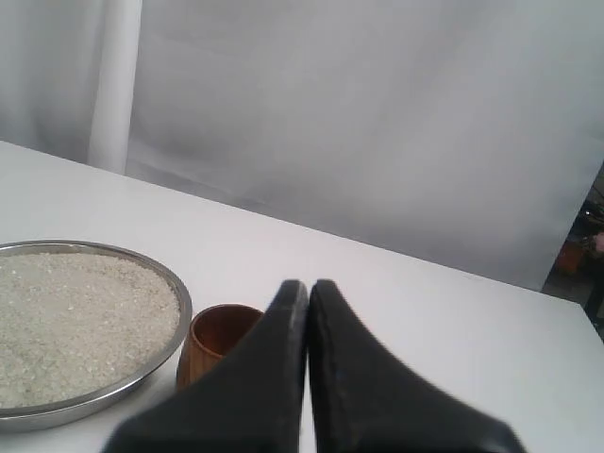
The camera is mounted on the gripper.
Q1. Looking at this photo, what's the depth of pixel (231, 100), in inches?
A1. About 33.2 in.

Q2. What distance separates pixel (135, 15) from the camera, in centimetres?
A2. About 79.4 cm.

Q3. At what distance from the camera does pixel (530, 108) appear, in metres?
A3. About 0.717 m.

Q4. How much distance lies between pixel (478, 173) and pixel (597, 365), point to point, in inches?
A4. About 13.0 in.

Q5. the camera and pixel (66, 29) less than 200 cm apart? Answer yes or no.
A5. Yes.

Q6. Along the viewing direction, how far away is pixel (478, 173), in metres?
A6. About 0.766 m.

